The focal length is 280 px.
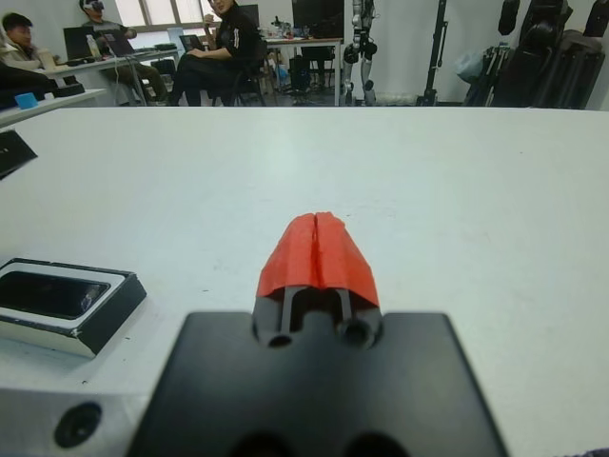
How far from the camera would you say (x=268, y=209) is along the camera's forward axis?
0.281 m

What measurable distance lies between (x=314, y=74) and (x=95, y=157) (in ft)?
10.783

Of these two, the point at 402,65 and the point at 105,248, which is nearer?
the point at 105,248

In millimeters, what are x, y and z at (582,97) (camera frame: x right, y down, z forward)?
(1761, -976, 1800)

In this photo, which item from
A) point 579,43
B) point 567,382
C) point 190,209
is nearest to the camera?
point 567,382

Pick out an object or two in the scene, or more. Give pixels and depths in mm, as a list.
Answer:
- box [100,319]: 158 mm

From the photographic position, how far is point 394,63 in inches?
111.58

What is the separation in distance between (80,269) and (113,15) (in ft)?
13.939

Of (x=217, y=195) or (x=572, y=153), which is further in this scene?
(x=572, y=153)

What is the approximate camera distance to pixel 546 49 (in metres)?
1.372

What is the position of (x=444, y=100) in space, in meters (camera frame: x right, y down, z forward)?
(1.302, -1.452, 2.813)

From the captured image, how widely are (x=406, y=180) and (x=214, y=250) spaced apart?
223 millimetres

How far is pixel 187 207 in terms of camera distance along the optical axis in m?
0.294

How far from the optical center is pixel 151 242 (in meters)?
0.244

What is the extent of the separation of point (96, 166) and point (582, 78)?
2.617 meters

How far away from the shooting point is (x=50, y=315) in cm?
15.5

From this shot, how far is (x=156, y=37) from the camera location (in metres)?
3.350

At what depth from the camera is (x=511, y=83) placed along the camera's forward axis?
1.553 metres
